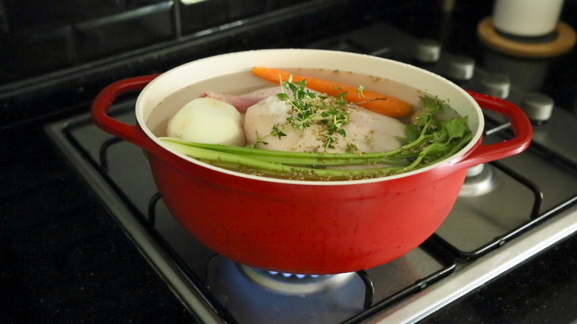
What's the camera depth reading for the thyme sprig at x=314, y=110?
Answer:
821mm
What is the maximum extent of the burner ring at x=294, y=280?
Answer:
93mm
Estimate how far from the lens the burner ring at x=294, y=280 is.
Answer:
824mm
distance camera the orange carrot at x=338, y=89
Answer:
884mm
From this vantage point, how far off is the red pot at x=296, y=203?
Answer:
701mm
